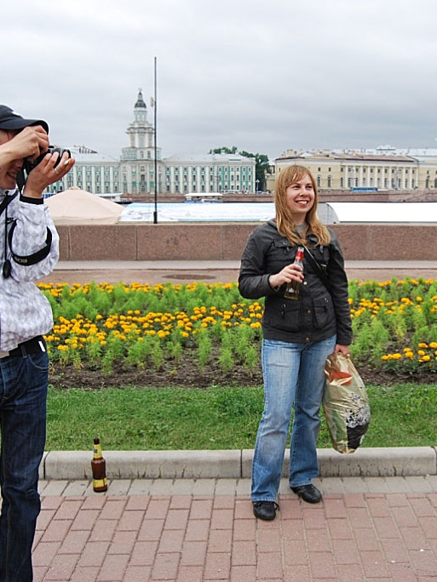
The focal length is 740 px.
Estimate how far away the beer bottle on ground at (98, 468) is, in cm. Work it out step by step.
Opposite edges: (96, 437), (100, 492)
Physical size: about 29.6 cm
Size in pixels = sqrt((100 - 96)^2 + (492 - 437)^2) = 55 px
Distance = focal length * physical size / size in pixels = 740 * 29.6 / 55 = 398.3 cm
